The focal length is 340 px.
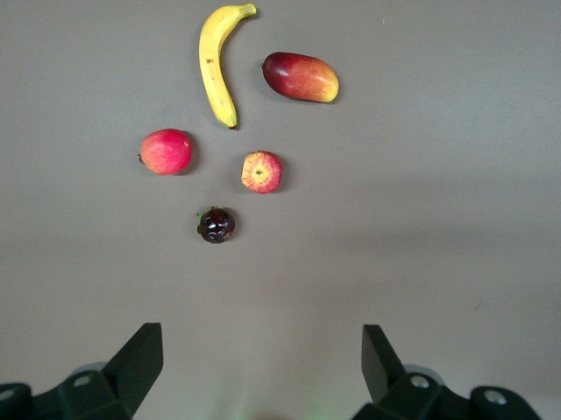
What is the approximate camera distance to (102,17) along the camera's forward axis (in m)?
0.551

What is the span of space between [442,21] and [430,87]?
0.330 ft

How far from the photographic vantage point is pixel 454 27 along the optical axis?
532 mm

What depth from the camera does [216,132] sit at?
583 mm

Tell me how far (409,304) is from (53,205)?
68.5cm

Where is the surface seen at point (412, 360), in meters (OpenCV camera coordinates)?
(0.251, 0.285, 0.657)

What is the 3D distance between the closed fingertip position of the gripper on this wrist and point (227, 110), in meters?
0.450

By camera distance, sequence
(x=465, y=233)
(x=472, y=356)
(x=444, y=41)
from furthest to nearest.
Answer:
(x=472, y=356), (x=465, y=233), (x=444, y=41)

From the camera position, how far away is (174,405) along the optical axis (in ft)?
2.307

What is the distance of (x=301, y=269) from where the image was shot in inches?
24.69

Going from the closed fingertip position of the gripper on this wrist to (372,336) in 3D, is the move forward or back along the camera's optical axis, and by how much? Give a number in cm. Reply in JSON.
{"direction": "back", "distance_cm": 2.9}

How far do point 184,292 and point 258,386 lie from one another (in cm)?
24.5

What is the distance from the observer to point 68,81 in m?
0.574

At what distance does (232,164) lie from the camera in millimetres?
593

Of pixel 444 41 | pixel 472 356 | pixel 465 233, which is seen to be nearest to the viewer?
pixel 444 41

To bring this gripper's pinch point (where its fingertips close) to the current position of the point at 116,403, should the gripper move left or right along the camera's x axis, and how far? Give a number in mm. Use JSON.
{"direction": "left", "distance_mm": 33}

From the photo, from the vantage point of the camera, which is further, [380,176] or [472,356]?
[472,356]

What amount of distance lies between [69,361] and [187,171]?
47.4cm

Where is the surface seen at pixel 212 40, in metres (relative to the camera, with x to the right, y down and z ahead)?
(-0.109, -0.267, 0.521)

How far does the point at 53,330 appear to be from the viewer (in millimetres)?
675

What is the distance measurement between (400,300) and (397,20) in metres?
0.480

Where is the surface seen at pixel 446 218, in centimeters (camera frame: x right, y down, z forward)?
(28.7, 0.8, 59.5)

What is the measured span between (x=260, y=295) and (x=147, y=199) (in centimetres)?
27.2

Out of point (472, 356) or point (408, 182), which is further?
point (472, 356)

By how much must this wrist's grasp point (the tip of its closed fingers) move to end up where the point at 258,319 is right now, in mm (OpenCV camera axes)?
(-38, 142, 488)

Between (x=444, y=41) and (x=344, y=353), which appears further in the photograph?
(x=344, y=353)

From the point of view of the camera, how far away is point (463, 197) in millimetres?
586
